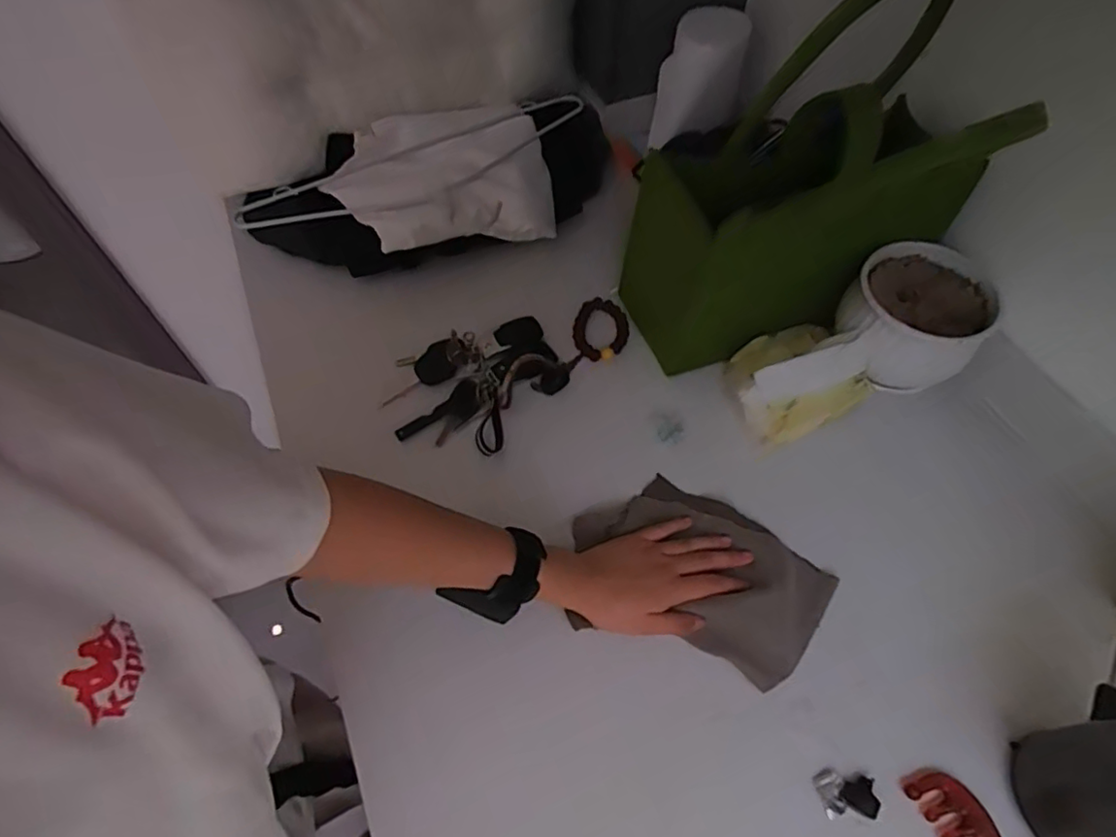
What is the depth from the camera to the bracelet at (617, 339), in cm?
69.7
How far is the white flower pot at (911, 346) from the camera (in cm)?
63.0
